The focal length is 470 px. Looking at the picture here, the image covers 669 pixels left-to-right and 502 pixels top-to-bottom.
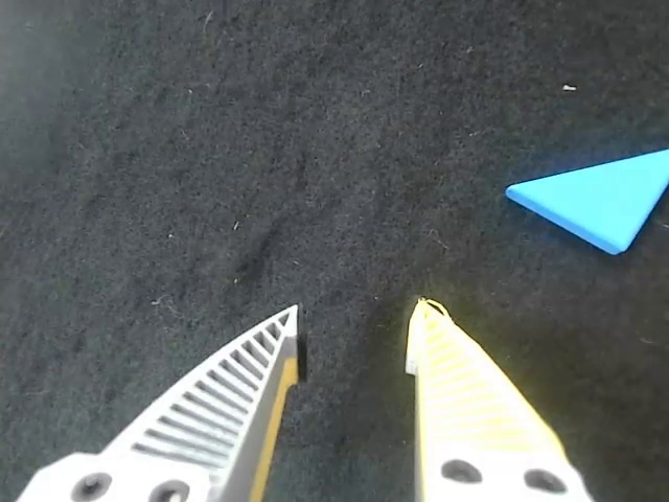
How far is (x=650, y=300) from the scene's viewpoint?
12.7 cm

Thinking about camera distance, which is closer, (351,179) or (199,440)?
(199,440)

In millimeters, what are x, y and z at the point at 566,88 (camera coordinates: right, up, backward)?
(73, 47, -143)

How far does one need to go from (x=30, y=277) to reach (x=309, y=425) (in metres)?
0.12

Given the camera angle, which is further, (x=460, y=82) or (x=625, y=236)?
(x=460, y=82)

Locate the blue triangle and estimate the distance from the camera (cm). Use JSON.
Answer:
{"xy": [602, 200], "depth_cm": 12.6}

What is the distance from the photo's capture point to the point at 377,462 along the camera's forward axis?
13.5 centimetres

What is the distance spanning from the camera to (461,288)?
5.46 inches

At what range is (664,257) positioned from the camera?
0.422 feet

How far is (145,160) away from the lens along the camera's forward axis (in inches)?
6.81

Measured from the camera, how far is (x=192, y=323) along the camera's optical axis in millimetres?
156

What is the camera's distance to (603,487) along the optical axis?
0.12 m

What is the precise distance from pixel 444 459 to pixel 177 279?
0.367 ft

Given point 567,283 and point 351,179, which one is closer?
point 567,283

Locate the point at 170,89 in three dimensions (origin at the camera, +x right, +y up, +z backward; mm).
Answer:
(-56, 58, -177)

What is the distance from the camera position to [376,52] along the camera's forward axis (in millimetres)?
160

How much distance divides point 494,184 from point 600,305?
44 millimetres

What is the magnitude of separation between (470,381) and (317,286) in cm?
6.2
